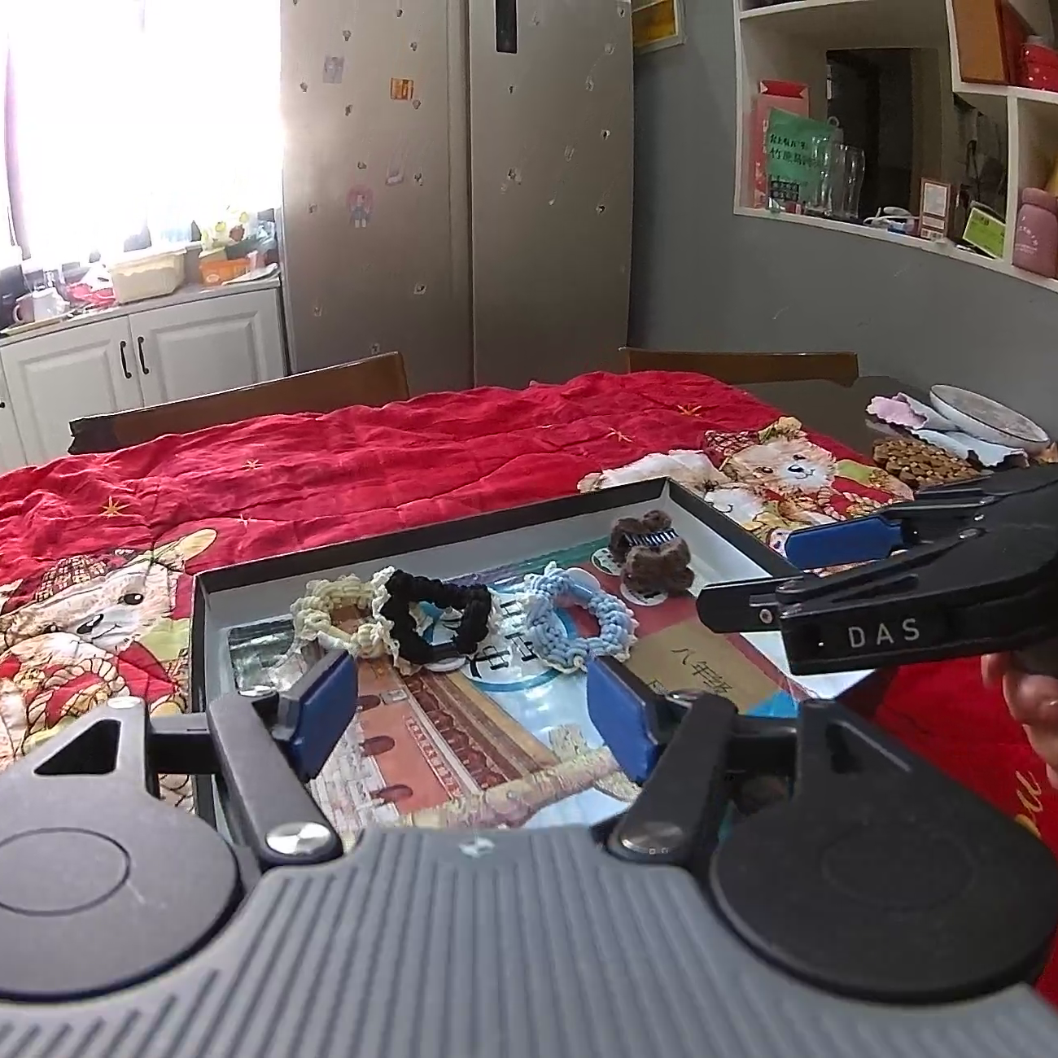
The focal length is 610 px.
the light blue scrunchie grip opening - 5.9 centimetres
farther of the red quilt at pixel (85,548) and the plate at pixel (975,413) - the plate
depth to the light blue scrunchie - 29.7 centimetres
